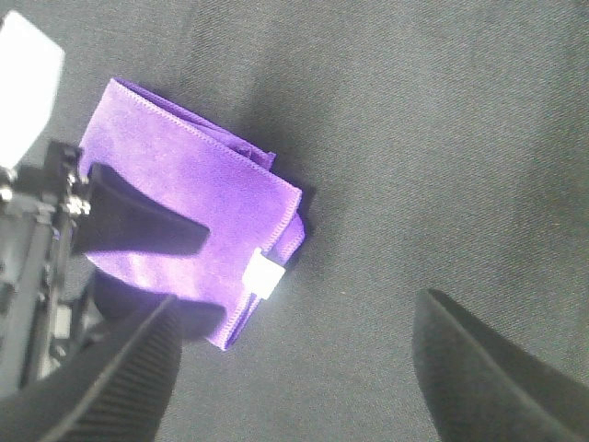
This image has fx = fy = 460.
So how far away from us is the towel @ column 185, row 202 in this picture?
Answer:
approx. 13.4 inches
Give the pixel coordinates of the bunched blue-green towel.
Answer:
not found
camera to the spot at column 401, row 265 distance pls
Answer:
approx. 12.8 inches
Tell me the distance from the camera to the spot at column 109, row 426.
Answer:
approx. 3.1 inches
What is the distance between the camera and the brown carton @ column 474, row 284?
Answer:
no brown carton in view
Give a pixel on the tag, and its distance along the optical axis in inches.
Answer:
column 266, row 273, 13.1 inches
